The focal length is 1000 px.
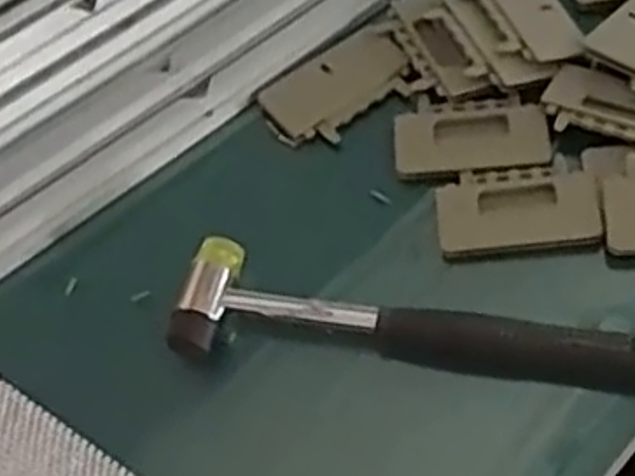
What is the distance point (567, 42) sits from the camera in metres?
0.57

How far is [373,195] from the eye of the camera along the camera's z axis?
55.1 centimetres

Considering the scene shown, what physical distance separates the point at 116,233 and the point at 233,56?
12.4 centimetres

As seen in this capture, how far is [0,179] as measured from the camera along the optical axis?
57.1 centimetres

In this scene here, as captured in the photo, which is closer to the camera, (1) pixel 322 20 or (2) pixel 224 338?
(2) pixel 224 338

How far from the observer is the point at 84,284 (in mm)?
561

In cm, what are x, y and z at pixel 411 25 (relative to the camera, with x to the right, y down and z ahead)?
(5.7, -12.6, 59.7)

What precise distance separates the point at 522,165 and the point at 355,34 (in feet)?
0.46

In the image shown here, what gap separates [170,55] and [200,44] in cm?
1.8

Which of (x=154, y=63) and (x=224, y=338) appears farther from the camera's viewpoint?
(x=154, y=63)

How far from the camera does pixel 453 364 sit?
0.48m

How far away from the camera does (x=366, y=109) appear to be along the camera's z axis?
0.58 m

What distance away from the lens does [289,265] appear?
21.80 inches

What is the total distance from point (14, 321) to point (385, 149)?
0.707 feet

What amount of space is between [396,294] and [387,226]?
3.8 centimetres

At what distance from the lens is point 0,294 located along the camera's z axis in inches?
21.97

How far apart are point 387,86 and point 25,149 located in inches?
7.87

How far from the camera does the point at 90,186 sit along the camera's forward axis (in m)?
0.57

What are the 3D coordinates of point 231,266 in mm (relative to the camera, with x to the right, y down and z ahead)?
(-42, 15, 525)

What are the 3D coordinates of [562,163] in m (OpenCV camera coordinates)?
(0.133, -0.041, 0.533)
